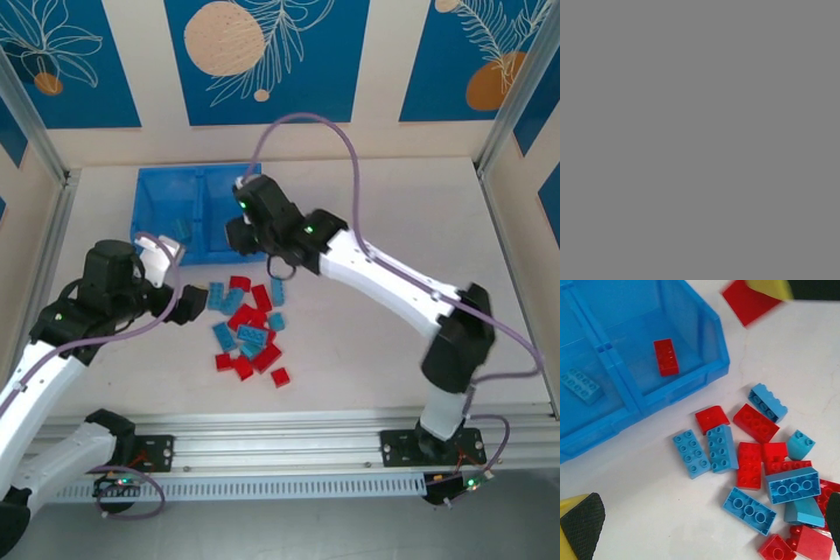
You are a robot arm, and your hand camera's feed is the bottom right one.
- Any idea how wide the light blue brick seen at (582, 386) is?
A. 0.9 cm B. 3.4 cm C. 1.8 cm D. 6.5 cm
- B
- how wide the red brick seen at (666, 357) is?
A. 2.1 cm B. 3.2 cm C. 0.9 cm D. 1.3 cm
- B
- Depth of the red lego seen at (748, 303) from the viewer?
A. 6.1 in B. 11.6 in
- A
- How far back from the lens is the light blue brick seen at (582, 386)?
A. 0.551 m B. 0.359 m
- B
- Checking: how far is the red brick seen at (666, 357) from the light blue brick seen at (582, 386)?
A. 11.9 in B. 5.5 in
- B
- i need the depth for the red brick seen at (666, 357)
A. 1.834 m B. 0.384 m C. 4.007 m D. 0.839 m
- B
